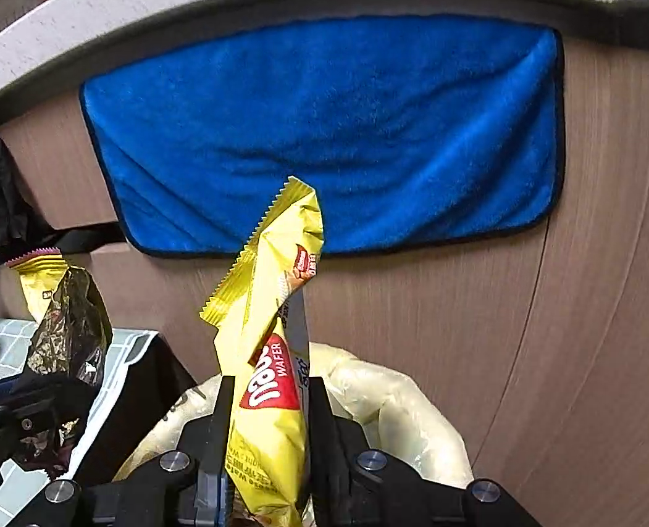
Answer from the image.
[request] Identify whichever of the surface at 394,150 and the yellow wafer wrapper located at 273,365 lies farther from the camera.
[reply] The surface at 394,150, by depth.
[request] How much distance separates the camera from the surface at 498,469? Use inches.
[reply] The camera is 17.0 in from the surface at 498,469.
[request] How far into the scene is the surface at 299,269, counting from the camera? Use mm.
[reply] Somewhere near 103 mm.
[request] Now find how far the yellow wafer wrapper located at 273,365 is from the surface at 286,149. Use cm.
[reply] roughly 19.4 cm
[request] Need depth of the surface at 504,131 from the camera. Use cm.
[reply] I'd estimate 22.8 cm.
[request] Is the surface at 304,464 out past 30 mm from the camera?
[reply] Yes
